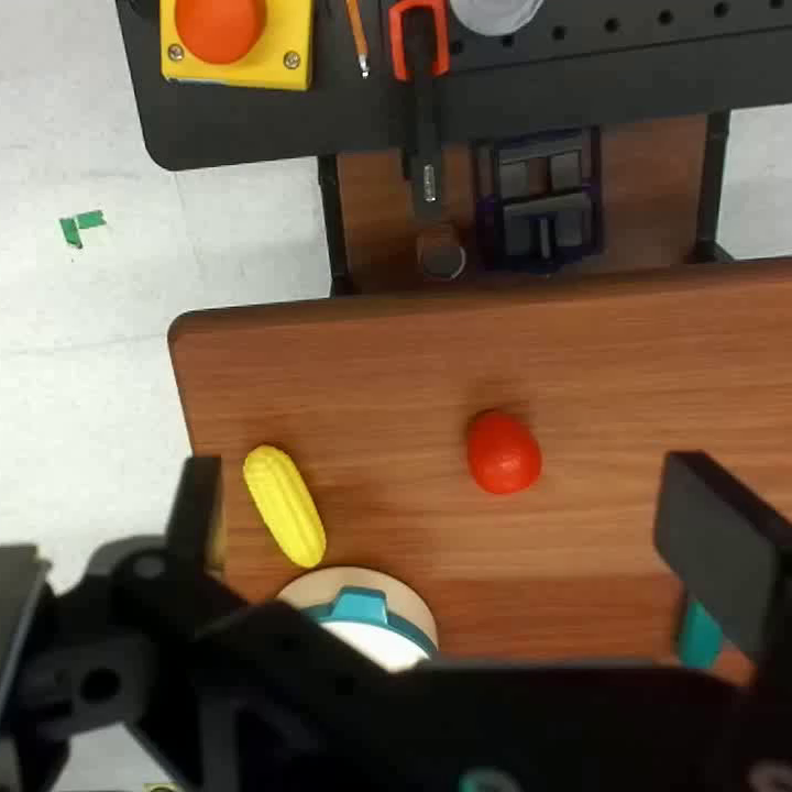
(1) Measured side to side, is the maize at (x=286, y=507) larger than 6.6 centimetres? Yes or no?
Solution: No.
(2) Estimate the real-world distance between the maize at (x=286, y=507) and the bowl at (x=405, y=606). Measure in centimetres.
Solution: 10.9 centimetres.
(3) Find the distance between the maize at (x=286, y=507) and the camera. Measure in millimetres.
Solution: 488 millimetres.
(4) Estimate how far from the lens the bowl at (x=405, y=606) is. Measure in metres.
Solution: 0.523 metres.
